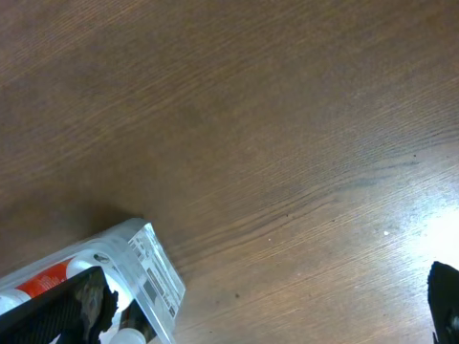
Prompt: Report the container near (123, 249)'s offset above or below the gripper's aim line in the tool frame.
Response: Down 10.7 cm

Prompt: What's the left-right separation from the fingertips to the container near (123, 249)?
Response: Left 11.9 cm

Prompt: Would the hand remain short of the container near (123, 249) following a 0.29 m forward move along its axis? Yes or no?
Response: No

